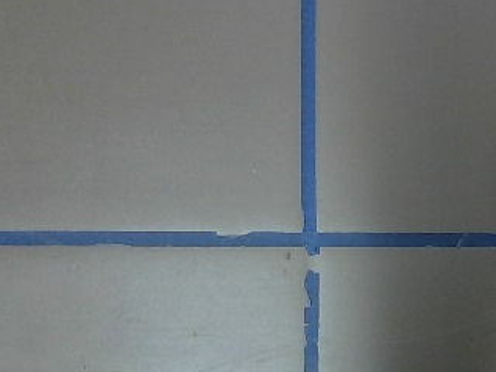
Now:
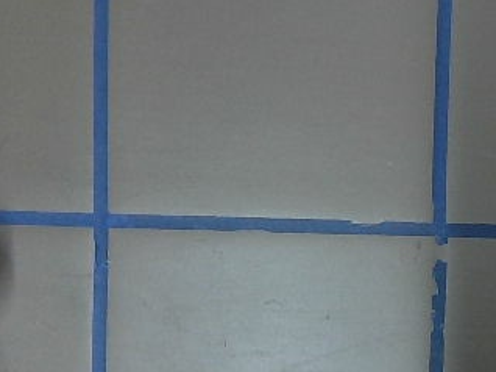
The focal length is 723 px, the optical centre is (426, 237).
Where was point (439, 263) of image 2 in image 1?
[310, 274]
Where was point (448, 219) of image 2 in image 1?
[319, 228]
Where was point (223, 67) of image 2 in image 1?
[74, 73]
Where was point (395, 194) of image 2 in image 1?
[262, 204]
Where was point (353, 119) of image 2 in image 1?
[215, 126]
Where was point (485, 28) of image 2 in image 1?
[352, 29]
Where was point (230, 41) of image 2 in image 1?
[80, 45]
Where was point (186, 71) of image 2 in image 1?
[33, 77]
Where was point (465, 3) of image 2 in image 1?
[330, 3]
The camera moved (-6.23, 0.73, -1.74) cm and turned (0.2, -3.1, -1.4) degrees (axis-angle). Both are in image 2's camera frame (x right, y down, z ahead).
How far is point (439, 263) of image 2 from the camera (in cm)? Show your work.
Match in image 1: (310, 274)
Lens distortion: small
Without the rotation = (310, 274) rotated by (-0.2, 3.1, 1.4) degrees = (349, 274)
Shift in x = 349 - 439 = -90 px
Pixels from centre = 349 - 426 = -77 px
Depth = (focal length * move right - pixels from centre * move ahead) / shift = (723 * (-6.23) - (-77) * (-1.74)) / (-90) = (-4504.29 - 133.98) / (-90) = -4638.27 / (-90) = 51.5 cm
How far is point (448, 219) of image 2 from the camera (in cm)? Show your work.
Match in image 1: (319, 228)
Lens distortion: small
Without the rotation = (319, 228) rotated by (-0.2, 3.1, 1.4) degrees = (359, 228)
Shift in x = 359 - 448 = -89 px
Pixels from centre = 359 - 426 = -67 px
Depth = (focal length * move right - pixels from centre * move ahead) / shift = (723 * (-6.23) - (-67) * (-1.74)) / (-89) = (-4504.29 - 116.58) / (-89) = -4620.87 / (-89) = 51.9 cm
